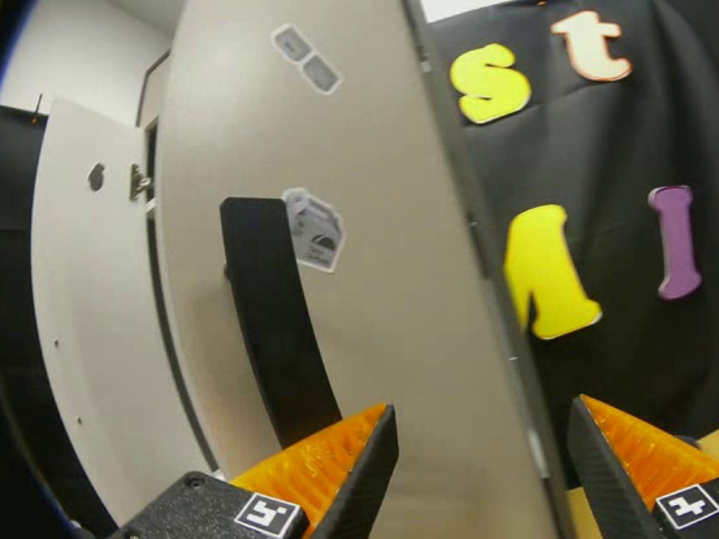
Point (x=637, y=116) appears at a camera distance of 62.1cm.
The segment joining point (x=596, y=221) and point (x=637, y=116) has a length of 29.9cm.
The estimated distance from point (x=688, y=72) to point (x=692, y=481) is 100.9cm.
Of point (x=306, y=499) and point (x=611, y=152), the camera is farther from point (x=611, y=152).
Seen from the camera, point (x=303, y=513) lies at a depth of 7.7cm.
